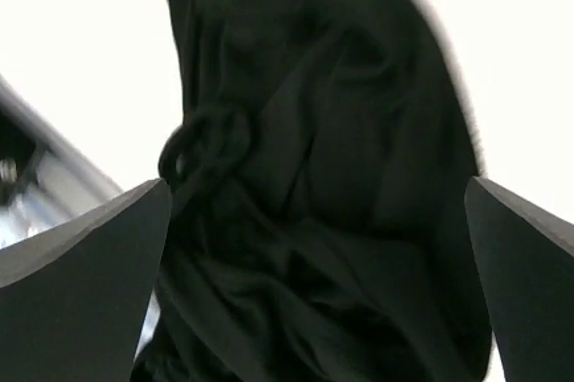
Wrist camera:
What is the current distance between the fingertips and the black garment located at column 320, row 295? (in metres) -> 0.155
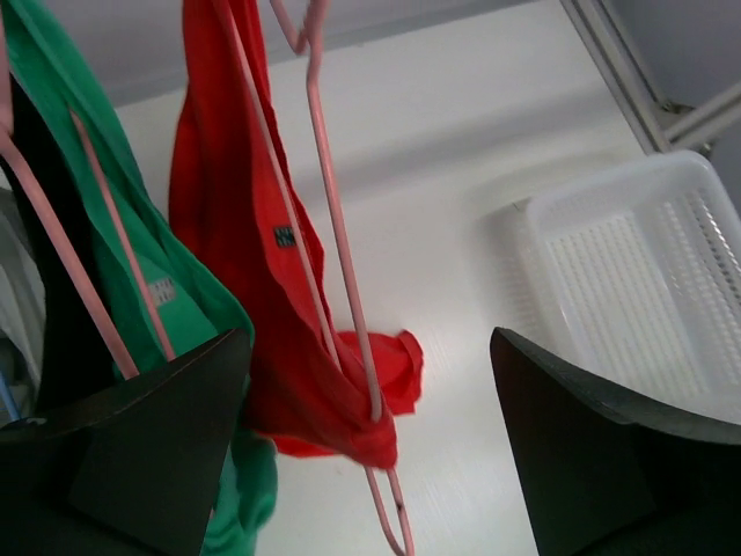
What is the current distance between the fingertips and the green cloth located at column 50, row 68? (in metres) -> 0.207
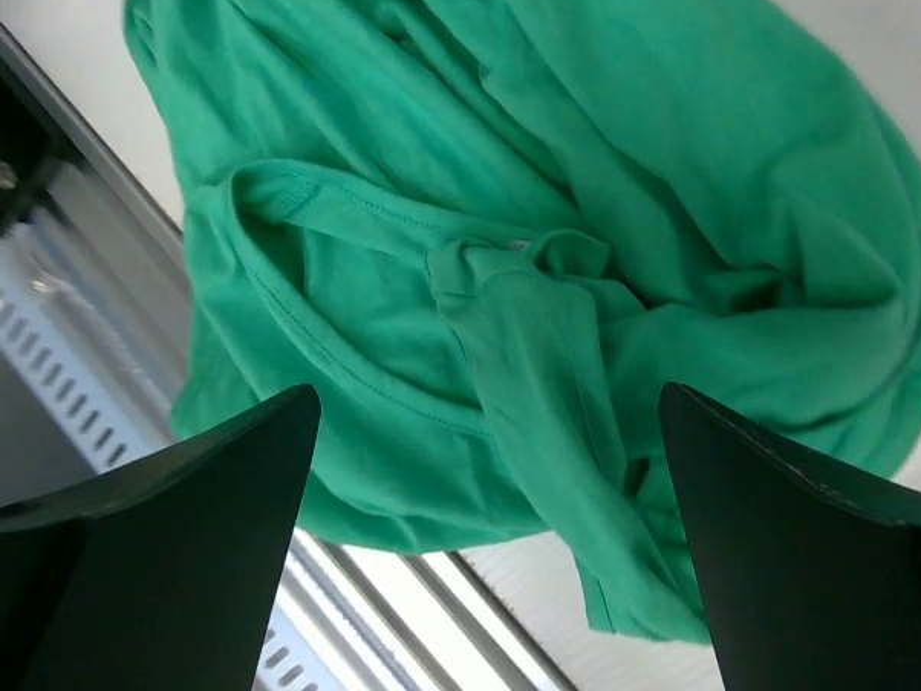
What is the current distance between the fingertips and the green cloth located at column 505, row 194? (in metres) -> 0.093
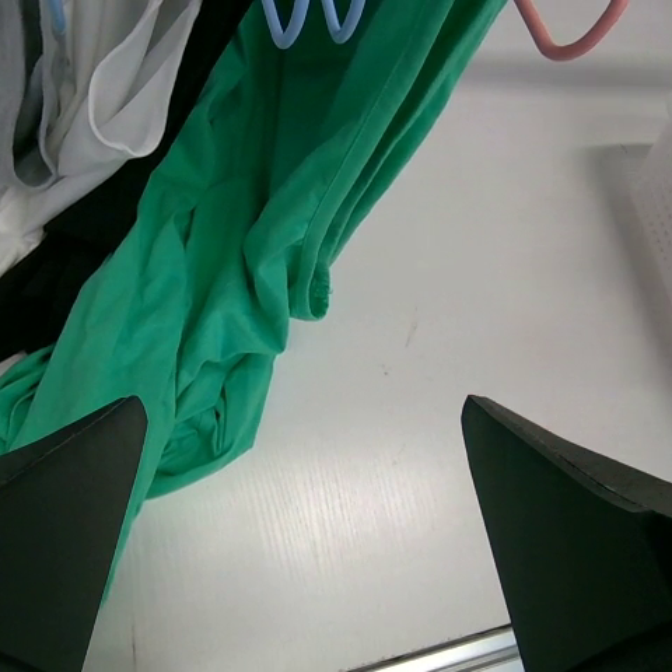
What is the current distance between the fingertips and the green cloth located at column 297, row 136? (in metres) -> 0.240
